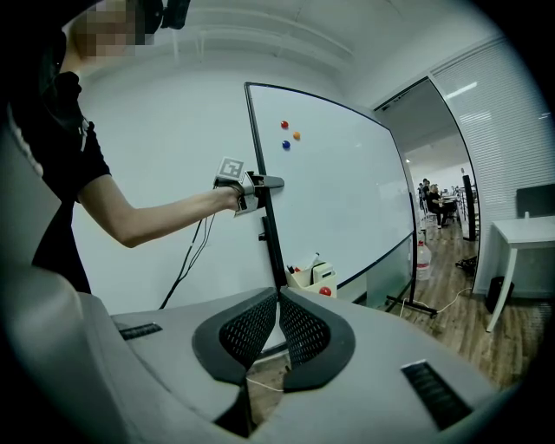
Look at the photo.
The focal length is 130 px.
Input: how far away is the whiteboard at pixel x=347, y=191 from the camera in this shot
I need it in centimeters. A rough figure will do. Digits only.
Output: 49
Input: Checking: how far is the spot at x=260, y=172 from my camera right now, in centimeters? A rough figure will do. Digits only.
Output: 36
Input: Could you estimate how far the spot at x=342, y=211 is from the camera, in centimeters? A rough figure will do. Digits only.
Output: 47
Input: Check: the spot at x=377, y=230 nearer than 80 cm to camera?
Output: Yes
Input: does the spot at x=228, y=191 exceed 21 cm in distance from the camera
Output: Yes
